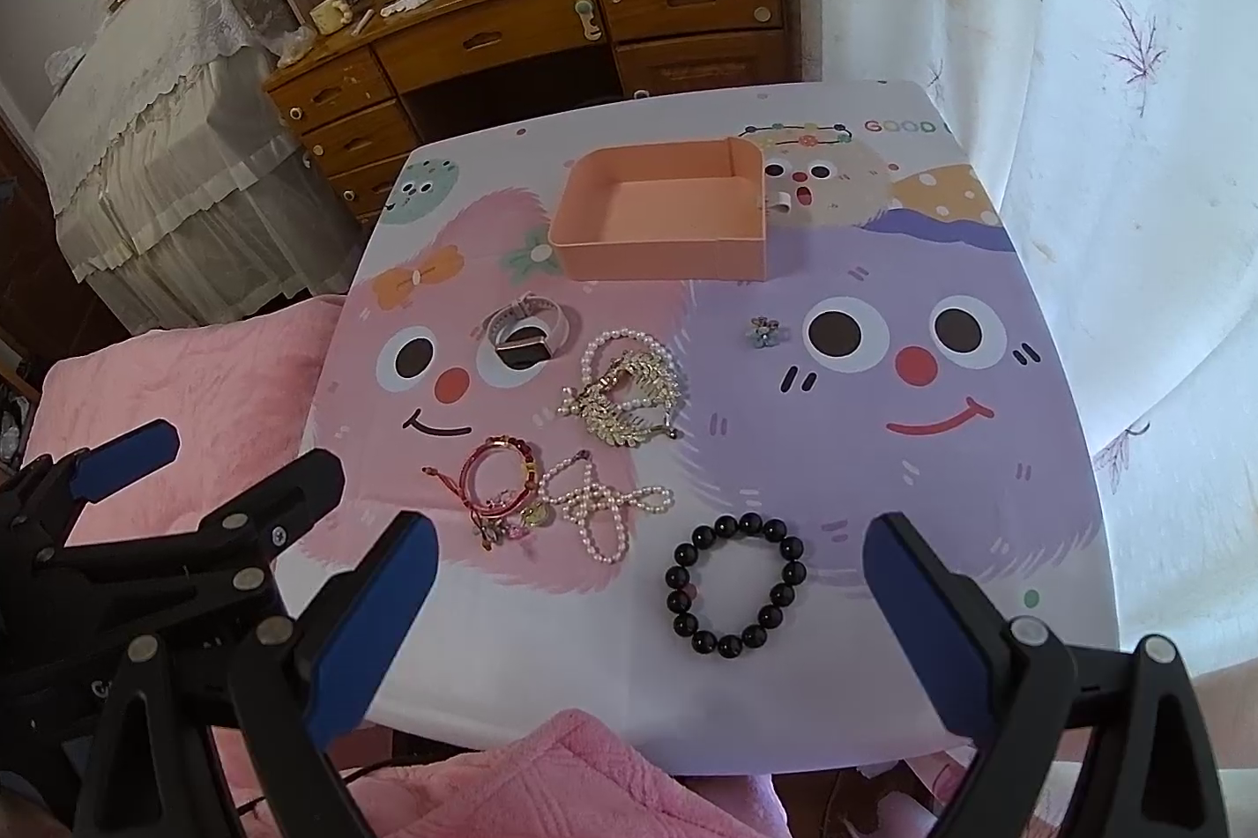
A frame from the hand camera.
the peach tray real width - 18.3 centimetres
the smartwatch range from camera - 44.5 centimetres
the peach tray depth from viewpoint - 41.8 centimetres
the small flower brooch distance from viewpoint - 39.0 centimetres
